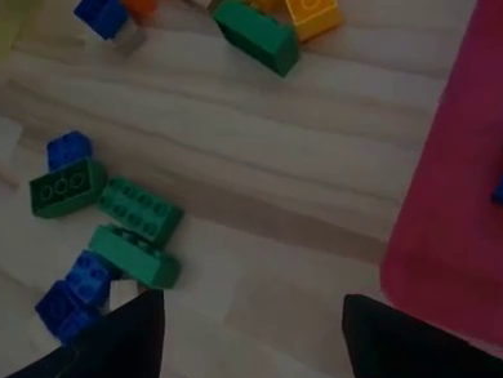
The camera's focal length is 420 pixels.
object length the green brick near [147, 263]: 3 inches
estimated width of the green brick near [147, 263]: 1 inch
